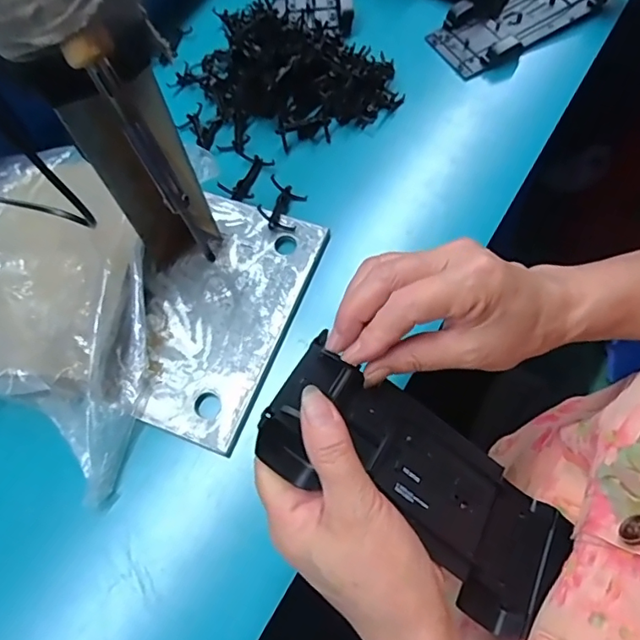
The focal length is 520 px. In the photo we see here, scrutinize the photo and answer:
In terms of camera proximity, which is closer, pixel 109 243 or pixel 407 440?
pixel 407 440

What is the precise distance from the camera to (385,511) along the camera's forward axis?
0.23 m

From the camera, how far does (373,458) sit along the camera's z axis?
0.26 meters

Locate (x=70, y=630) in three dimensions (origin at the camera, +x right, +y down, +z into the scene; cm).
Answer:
(-15.6, 19.5, 32.3)

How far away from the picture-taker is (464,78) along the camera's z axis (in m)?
0.49

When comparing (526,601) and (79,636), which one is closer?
(526,601)

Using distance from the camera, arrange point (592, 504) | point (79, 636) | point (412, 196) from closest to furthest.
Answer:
point (592, 504), point (79, 636), point (412, 196)

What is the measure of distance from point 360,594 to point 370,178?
1.102 ft

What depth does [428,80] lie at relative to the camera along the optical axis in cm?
49.2

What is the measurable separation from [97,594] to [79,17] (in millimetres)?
326

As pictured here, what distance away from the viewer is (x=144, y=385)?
1.237 ft

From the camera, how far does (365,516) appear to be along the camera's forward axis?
0.737 ft

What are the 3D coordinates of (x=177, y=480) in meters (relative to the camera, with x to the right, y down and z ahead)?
(-0.098, 0.110, 0.354)

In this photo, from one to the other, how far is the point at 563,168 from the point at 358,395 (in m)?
1.00

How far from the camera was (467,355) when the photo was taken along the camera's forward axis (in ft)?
0.87

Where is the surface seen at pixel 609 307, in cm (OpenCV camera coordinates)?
(16.3, -0.7, 29.0)

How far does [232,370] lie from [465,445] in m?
0.18

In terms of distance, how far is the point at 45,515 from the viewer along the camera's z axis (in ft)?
1.16

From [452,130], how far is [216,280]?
254 mm

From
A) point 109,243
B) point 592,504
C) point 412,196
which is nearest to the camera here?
point 592,504

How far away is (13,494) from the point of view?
35.6 cm

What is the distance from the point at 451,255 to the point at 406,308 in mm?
38

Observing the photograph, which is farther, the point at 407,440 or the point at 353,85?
the point at 353,85
